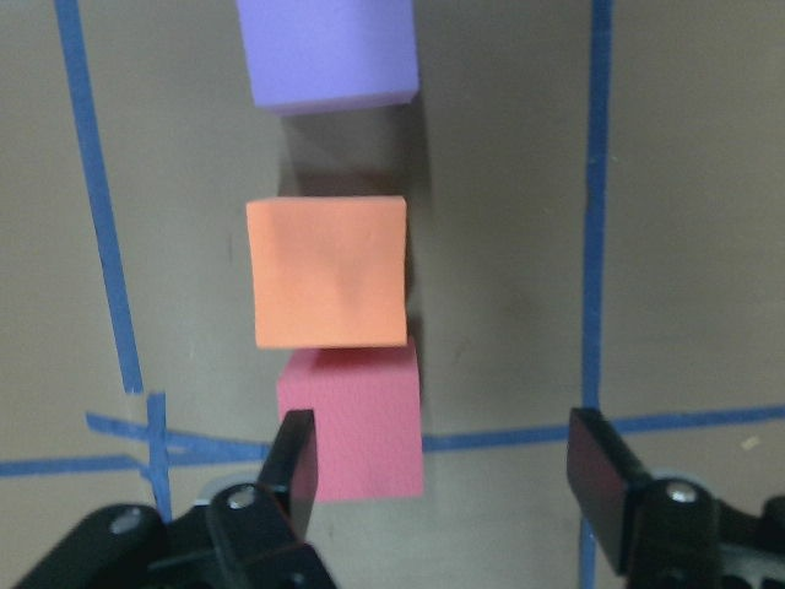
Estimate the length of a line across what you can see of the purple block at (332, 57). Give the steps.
Real span ≈ 5.8 cm
Opposite edges: (247, 57), (415, 57)
Apparent span = 415 − 247 = 168 px
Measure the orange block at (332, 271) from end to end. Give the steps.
Real span ≈ 5.6 cm
Opposite edges: (253, 272), (403, 271)
Apparent span = √((403 − 253)² + (272 − 271)²) = 150 px
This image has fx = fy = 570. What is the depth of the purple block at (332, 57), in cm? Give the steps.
Distance = focal length × real span / apparent span = 570 × 5.8 / 168 = 19.7 cm
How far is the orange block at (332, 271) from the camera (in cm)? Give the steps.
Distance = focal length × real span / apparent span = 570 × 5.6 / 150 = 21.3 cm
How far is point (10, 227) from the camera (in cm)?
26.8
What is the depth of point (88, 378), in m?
0.288
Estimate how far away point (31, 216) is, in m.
0.268
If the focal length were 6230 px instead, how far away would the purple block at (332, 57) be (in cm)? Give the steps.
Distance = focal length × real span / apparent span = 6230 × 5.8 / 168 = 215.1 cm
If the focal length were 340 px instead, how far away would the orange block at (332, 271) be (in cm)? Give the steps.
Distance = focal length × real span / apparent span = 340 × 5.6 / 150 = 12.7 cm
